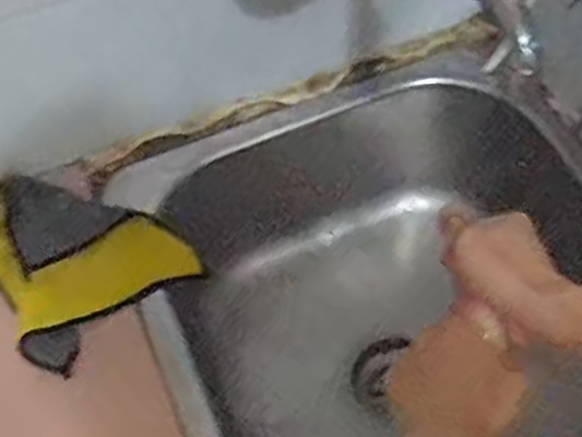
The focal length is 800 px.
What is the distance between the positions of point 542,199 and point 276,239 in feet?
0.799

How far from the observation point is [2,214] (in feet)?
1.967

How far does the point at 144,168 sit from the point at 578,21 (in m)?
0.337

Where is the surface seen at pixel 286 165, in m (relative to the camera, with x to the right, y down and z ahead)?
(-0.004, -0.047, 0.740)

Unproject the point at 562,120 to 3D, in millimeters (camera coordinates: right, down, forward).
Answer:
(210, -75, 625)

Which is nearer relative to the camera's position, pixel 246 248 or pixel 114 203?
pixel 114 203

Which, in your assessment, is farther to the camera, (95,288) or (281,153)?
(281,153)

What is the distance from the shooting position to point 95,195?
625mm

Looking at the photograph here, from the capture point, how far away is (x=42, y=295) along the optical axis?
57.9cm

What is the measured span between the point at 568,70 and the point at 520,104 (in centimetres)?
5.3

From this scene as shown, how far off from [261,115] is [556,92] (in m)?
0.229

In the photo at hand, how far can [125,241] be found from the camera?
23.97 inches

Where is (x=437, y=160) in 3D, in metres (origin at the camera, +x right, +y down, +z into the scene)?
(0.128, -0.050, 0.706)

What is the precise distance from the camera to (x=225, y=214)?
29.14 inches

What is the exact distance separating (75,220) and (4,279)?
0.070 m

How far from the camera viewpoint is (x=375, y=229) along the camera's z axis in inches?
29.89

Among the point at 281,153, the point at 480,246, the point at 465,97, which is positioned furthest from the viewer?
the point at 281,153

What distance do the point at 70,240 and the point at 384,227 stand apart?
29.7cm

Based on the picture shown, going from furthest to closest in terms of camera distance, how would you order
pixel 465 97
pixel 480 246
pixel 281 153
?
pixel 281 153, pixel 465 97, pixel 480 246

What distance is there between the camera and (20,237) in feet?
1.956

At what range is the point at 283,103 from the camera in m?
0.659

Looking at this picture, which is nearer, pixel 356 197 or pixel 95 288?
pixel 95 288

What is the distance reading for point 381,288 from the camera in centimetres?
76.9
